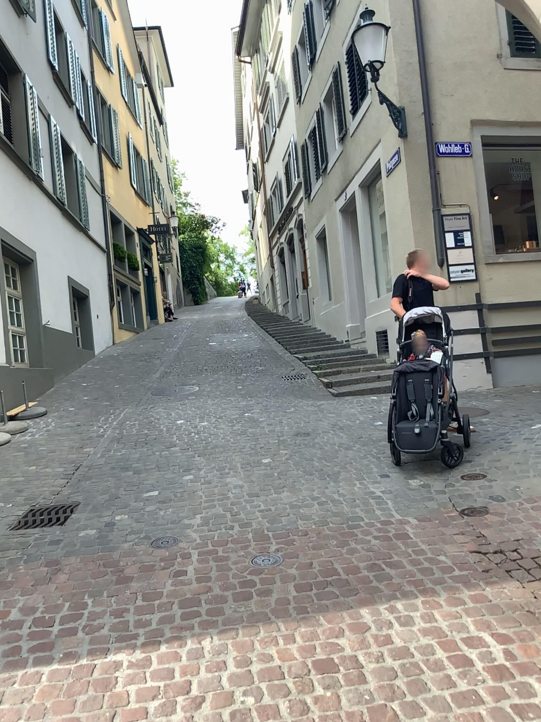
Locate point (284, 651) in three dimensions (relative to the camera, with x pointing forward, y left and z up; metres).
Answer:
(2.45, -0.06, -1.22)

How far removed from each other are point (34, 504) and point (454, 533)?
120 inches

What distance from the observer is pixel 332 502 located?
412 cm

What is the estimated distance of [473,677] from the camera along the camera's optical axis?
7.26 feet

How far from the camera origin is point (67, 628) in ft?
8.89

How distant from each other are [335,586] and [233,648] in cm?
67

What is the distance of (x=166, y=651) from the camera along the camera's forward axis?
2498 mm

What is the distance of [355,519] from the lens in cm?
384

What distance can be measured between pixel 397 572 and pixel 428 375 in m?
2.17

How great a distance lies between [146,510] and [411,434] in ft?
6.88

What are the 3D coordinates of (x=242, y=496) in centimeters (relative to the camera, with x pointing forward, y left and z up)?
(432, 19, -103)

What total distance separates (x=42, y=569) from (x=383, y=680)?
199 cm

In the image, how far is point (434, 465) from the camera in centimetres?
469

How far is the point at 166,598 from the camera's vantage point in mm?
2945

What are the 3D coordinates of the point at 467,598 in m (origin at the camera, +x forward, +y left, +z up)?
(2.79, -0.92, -1.14)

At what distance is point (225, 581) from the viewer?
308 centimetres

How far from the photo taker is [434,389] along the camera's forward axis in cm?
495
